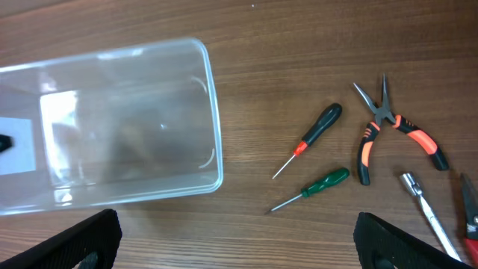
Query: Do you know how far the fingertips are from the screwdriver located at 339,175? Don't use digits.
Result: Twenty-nine centimetres
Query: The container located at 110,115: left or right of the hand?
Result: Left
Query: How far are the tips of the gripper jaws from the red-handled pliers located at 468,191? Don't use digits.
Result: Thirty-eight centimetres
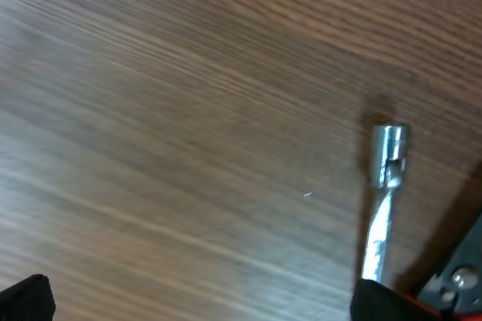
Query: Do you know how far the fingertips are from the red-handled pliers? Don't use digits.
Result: Sixteen centimetres
